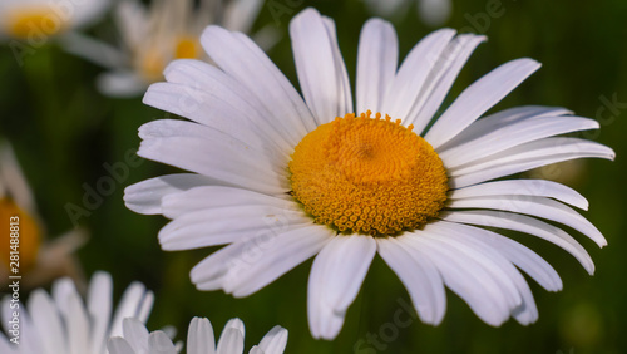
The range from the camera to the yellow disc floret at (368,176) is 13.8 cm.
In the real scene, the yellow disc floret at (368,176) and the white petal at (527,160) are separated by 2.0 cm, point to point.
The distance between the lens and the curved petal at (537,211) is 13.5 cm.
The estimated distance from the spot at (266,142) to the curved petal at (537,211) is 3.2 cm.
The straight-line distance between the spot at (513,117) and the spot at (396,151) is 1.6 cm.
